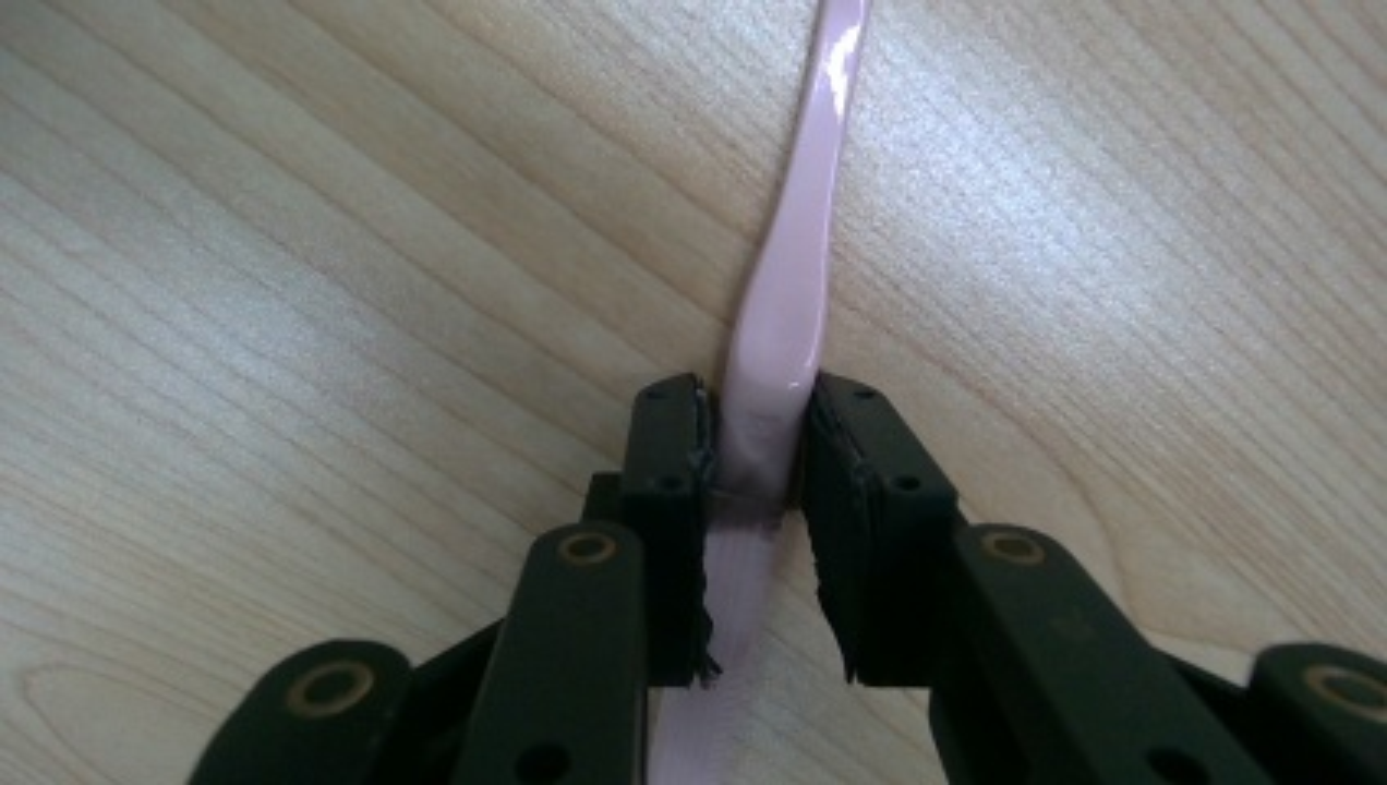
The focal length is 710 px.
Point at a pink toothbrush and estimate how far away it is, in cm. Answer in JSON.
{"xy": [776, 335], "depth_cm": 8.8}
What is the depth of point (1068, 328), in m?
0.104
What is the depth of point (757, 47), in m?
0.094
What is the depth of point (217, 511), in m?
0.114
